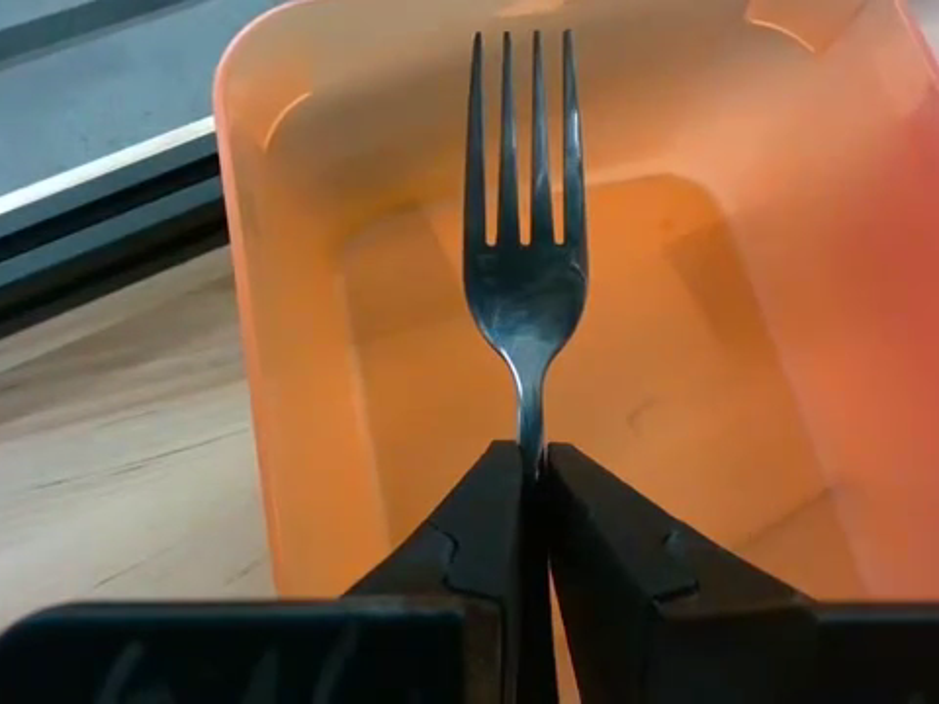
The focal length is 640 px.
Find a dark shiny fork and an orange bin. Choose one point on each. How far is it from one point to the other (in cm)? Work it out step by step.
Dark shiny fork: pixel (523, 276), depth ≈ 10.6 cm
Orange bin: pixel (824, 378), depth ≈ 15.4 cm
Gap across the image ≈ 8.0 cm
Depth gap = 15.4 − 10.6 = 4.8 cm
Total distance = √(gap across the image² + depth gap²) = √(8.0² + 4.8²) = 9.3 cm
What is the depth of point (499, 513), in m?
0.077
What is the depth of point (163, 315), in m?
0.164
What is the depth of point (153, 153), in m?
0.160
